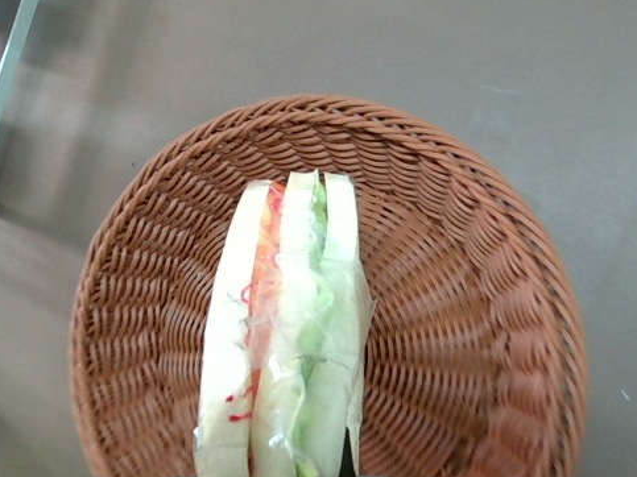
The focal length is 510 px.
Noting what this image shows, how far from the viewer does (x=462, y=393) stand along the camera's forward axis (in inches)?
11.33

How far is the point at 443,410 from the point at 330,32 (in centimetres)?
25.2

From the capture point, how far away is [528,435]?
0.25 metres

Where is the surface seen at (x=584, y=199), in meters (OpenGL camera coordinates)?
(0.153, 0.022, -0.294)

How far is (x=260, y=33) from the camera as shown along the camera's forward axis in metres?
0.36

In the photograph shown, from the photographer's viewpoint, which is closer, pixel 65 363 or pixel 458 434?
pixel 458 434

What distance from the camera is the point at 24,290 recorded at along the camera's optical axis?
0.40 m

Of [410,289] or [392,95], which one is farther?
[392,95]

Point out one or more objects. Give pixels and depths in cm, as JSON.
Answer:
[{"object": "basket", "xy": [470, 337], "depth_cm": 29.0}, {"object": "sandwich", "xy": [281, 351], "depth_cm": 12.4}]

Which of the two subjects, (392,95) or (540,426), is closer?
(540,426)

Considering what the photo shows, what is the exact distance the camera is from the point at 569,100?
0.990 ft

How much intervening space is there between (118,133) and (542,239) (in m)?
0.31

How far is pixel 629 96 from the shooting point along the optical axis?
293 millimetres

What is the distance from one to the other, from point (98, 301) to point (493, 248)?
24.0cm

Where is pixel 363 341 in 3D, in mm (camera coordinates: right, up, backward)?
(12, -28, -138)

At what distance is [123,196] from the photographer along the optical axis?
31.6 cm

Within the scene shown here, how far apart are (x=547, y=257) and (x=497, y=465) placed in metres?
0.11

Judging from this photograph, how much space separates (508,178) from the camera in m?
0.31
